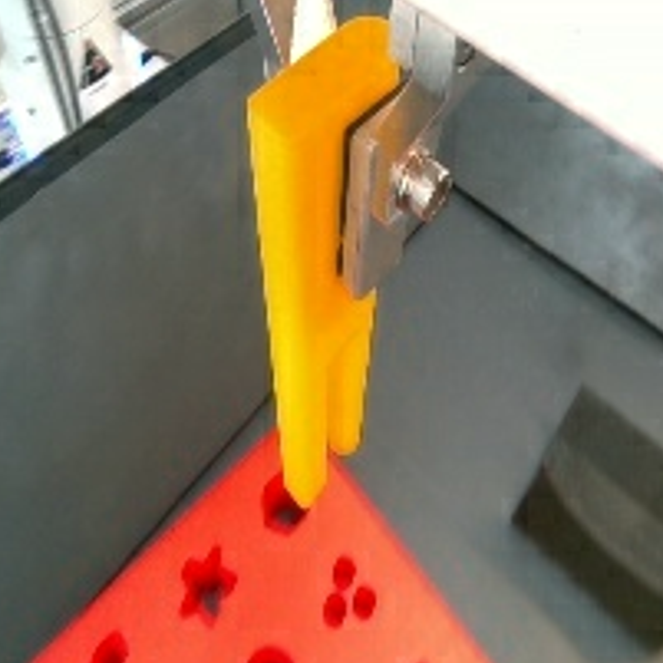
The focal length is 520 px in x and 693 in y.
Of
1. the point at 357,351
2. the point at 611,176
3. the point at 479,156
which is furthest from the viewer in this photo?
the point at 479,156

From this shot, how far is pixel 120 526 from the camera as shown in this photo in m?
0.39

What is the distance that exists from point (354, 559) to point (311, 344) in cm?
23.4

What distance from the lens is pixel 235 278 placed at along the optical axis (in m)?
0.45

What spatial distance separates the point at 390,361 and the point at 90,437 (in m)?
0.27

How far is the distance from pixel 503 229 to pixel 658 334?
17.1 cm

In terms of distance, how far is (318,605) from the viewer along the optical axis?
34.2cm

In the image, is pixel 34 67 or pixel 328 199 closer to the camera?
pixel 328 199

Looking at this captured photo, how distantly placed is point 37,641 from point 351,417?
0.975 ft

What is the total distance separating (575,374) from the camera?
499 mm

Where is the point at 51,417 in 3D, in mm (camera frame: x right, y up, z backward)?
(-203, -47, -362)

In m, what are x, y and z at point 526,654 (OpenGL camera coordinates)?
(0.143, -0.179, -0.381)

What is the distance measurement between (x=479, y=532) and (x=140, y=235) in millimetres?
326

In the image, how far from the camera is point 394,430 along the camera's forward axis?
464mm

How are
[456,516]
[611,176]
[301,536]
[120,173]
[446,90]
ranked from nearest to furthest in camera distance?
[446,90] → [301,536] → [120,173] → [456,516] → [611,176]

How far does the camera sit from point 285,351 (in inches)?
6.19

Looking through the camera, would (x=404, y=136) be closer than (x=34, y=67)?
Yes

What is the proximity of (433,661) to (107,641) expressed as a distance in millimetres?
213

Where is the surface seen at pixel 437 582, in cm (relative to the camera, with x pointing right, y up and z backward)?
(8.2, -14.7, -40.4)

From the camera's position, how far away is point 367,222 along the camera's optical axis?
0.416 ft

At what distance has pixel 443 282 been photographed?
0.55m

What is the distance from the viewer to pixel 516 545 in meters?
0.42

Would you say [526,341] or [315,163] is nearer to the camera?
[315,163]
